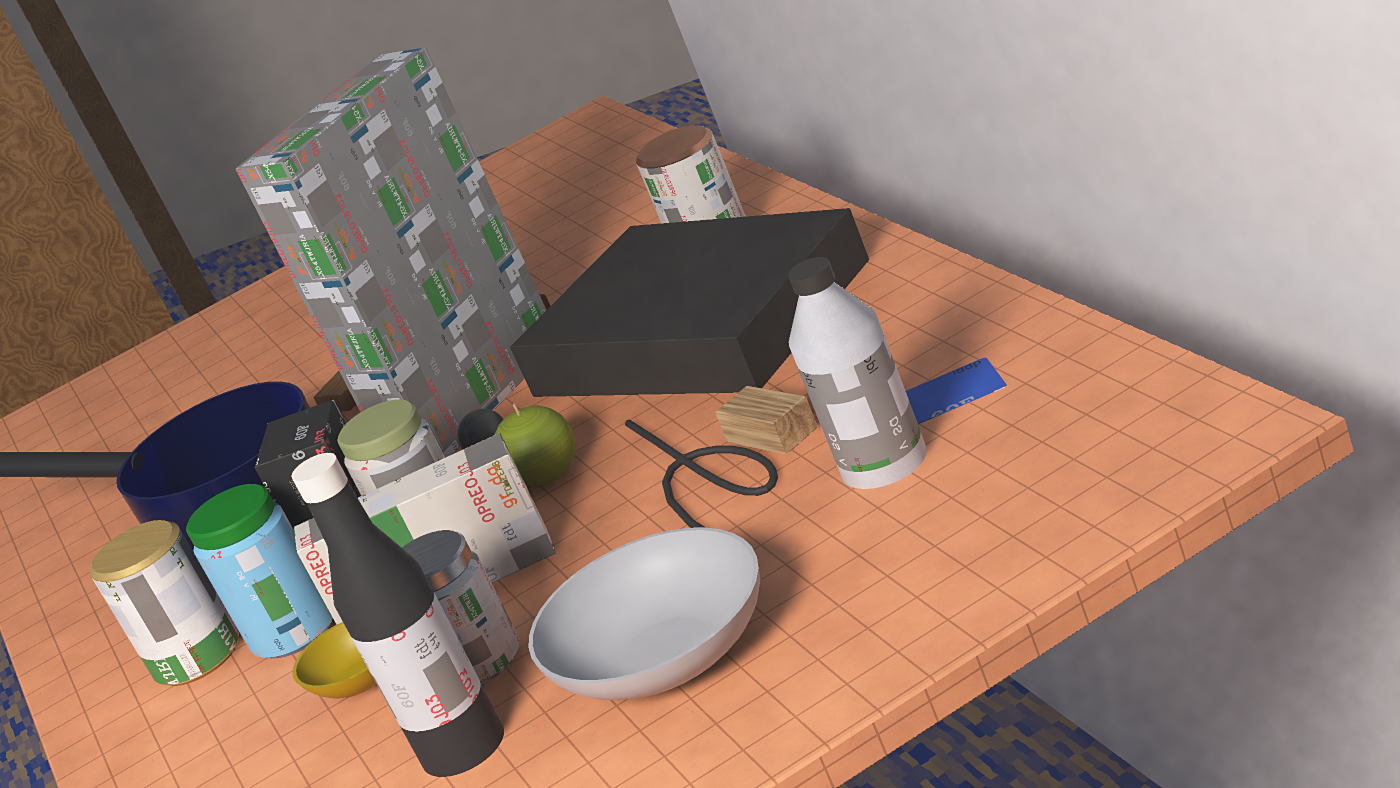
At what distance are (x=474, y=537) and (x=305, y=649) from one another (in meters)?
0.147

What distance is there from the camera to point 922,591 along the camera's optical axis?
1408 millimetres

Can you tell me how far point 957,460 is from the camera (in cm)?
153.0

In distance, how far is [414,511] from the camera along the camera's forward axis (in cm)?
158.5

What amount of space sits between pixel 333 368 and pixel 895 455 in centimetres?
75.1

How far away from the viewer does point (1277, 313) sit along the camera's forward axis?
165.7cm

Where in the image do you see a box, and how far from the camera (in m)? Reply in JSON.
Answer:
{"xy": [398, 244], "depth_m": 1.788}

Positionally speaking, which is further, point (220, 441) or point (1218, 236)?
point (220, 441)

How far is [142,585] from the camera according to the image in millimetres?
1617

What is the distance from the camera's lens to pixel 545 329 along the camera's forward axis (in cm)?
185.2

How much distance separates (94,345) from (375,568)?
2.228 meters

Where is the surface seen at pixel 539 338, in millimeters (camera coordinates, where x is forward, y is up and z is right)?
(1840, 47, -136)

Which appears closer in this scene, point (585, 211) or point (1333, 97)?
point (1333, 97)

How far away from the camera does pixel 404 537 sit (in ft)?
5.222

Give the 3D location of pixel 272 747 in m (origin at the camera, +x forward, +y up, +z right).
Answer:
(1.538, -0.251, -0.303)

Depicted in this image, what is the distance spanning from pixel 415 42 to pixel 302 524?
11.433 feet

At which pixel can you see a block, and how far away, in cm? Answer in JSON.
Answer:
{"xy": [766, 419], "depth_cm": 162.0}

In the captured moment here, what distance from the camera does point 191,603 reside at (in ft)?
5.381

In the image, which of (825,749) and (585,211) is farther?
(585,211)
